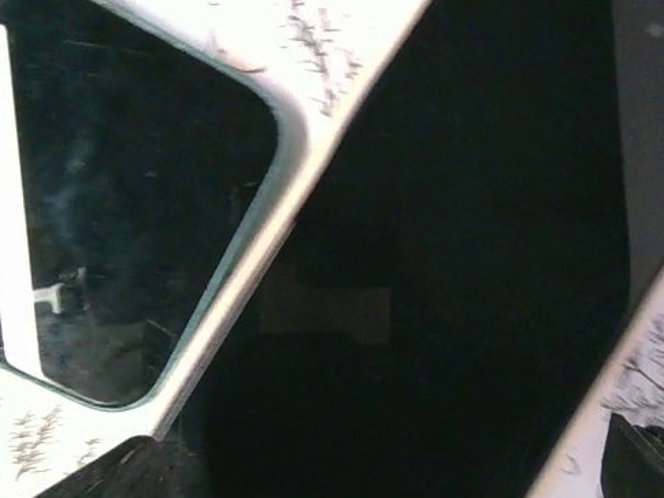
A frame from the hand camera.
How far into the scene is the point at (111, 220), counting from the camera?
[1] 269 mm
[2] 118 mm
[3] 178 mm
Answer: 2
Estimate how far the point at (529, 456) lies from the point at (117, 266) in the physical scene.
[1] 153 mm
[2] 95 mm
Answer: 2
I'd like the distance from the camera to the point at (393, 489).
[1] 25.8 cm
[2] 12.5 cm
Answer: 2
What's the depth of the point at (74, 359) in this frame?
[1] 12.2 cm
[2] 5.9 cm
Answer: 1
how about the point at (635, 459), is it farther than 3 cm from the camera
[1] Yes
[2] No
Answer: 1
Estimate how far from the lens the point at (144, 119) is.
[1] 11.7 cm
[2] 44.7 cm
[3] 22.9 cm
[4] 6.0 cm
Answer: 1
